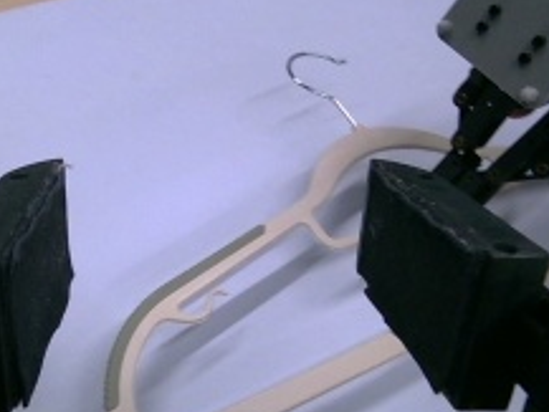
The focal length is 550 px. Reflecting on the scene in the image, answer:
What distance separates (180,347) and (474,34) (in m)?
0.19

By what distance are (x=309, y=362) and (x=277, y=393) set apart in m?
0.03

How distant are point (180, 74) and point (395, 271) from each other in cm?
36.1

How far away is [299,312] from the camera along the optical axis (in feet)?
0.97

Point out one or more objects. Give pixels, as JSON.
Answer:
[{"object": "cream hanger", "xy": [304, 279]}]

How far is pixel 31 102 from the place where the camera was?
36.8 centimetres

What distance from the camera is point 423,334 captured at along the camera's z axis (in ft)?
0.30

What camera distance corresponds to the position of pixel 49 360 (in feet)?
0.79

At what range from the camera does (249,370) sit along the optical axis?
26.3cm

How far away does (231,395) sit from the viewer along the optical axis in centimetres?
25.3

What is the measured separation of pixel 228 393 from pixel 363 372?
68 mm

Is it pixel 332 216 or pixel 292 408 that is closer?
pixel 292 408

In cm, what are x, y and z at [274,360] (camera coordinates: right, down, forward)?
(-0.1, 7.5, 27.1)

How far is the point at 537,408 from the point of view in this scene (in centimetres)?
7.9

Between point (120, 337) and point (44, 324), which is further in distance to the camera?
point (120, 337)

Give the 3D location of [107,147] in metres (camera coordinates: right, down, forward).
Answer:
(-0.111, -0.038, 0.351)

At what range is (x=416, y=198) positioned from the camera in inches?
3.76

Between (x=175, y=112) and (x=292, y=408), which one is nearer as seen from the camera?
(x=292, y=408)
